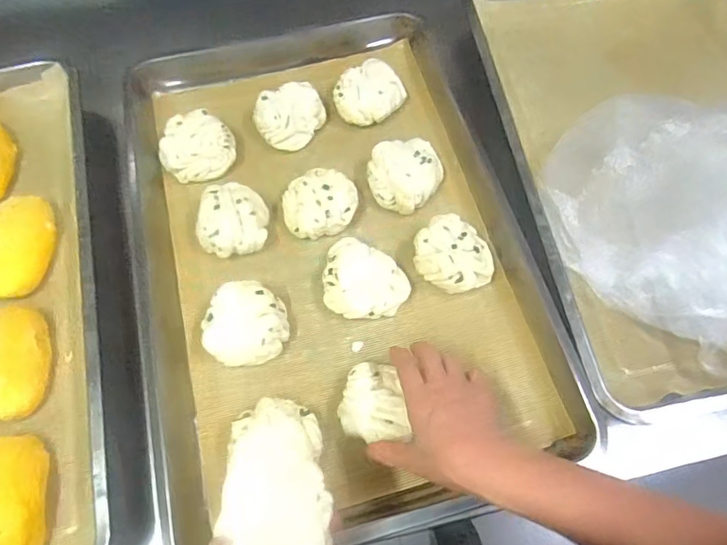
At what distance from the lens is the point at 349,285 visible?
1.763 ft

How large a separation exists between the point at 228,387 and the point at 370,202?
0.873 feet

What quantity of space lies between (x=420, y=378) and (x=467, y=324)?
0.421ft

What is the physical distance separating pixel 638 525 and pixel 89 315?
507 mm

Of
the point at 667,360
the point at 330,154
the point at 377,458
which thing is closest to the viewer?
the point at 377,458

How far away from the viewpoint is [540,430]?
0.495m

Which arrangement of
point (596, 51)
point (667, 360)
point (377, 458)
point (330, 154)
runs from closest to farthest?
point (377, 458) → point (667, 360) → point (330, 154) → point (596, 51)

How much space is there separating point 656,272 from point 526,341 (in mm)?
171

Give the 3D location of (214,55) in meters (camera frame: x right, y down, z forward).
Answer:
(-0.204, -0.296, 0.711)

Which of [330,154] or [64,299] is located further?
[330,154]

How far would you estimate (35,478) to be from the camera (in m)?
0.478

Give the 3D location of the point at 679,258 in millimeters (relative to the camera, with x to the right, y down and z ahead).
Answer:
(343, -15, 553)

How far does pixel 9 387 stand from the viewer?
0.511m

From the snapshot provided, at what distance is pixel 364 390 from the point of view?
49.4 cm

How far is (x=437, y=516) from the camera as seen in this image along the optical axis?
444mm

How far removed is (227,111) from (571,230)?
17.82 inches

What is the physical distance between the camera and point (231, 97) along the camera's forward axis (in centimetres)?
68.8

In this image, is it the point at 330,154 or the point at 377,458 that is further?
the point at 330,154

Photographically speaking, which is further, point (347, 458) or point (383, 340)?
point (383, 340)

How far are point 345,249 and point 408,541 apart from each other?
38.76 inches

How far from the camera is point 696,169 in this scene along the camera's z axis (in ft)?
1.795

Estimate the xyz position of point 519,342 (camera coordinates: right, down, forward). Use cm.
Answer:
(16.1, 7.3, 53.1)

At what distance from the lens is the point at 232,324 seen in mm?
523
